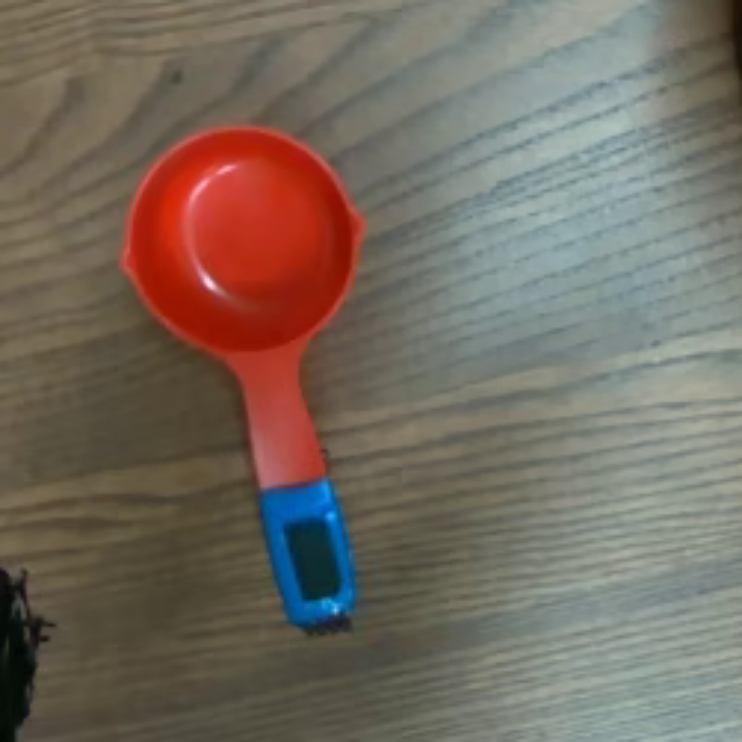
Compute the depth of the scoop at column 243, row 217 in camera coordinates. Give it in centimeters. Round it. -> The camera is 29cm from the scoop at column 243, row 217.
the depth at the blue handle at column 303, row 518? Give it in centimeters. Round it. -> It's about 28cm away.
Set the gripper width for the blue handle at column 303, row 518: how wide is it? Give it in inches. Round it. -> Approximately 1in.
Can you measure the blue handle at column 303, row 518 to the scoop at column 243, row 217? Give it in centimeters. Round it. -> About 9cm apart.
